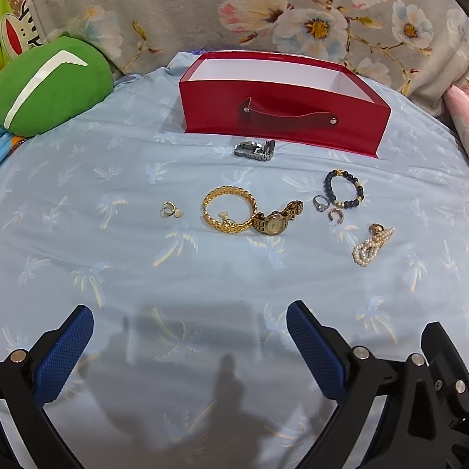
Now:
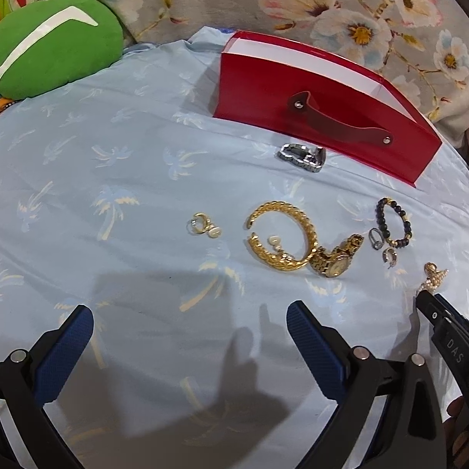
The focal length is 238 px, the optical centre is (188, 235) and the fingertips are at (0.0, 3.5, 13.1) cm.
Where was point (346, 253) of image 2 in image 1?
[282, 214]
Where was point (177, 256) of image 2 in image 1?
[152, 231]
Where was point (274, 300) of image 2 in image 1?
[220, 253]
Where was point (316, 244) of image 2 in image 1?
[256, 211]
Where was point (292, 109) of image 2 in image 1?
[243, 114]
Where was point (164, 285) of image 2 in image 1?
[143, 251]
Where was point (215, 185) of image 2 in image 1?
[180, 183]
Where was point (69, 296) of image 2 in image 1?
[81, 266]
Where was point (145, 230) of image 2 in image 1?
[131, 218]
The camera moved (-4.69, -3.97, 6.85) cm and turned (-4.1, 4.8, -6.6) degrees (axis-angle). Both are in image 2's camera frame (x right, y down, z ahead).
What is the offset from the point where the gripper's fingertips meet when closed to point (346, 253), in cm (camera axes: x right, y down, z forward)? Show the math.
Match in image 1: (282, 214)
Lens distortion: too large to triangulate
Depth ~ 14.7 cm
Right of the camera ~ 11.8 cm
Down from the camera ~ 1.4 cm
Offset = (right, down, depth) - fingertips = (11.8, 1.4, 14.7) - (0.0, 3.5, 13.1) = (11.8, -2.1, 1.6) cm
Between the fingers? no
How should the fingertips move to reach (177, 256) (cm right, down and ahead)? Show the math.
Match in image 1: (152, 231)
Lens distortion: small
Corrected for the turn = (152, 231) rotated by (4.1, -4.8, 6.6) degrees = (133, 208)
Disparity in y = 208 - 256 = -48 px
Pixels from centre = 208 - 235 = -27 px
Depth = (focal length * move down - pixels from centre * move ahead) / disparity = (238 * (-3.97) - (-27) * 6.85) / (-48) = (-944.86 - (-184.95)) / (-48) = -759.91 / (-48) = 15.8 cm
Right of the camera = (x - centre x) * depth / focal length = (177 - 188) * 15.8 / 238 = -0.7 cm
Down from the camera = (y - centre y) * depth / focal length = (256 - 235) * 15.8 / 238 = 1.4 cm
Offset = (right, down, depth) - fingertips = (-0.7, 1.4, 15.8) - (0.0, 3.5, 13.1) = (-0.7, -2.1, 2.7) cm
Between the fingers? no
